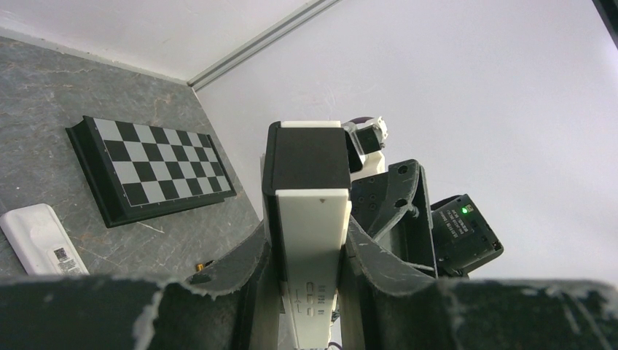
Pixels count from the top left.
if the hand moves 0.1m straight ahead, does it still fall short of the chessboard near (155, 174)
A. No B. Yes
B. Yes
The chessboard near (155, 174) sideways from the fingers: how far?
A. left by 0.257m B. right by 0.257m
A. left by 0.257m
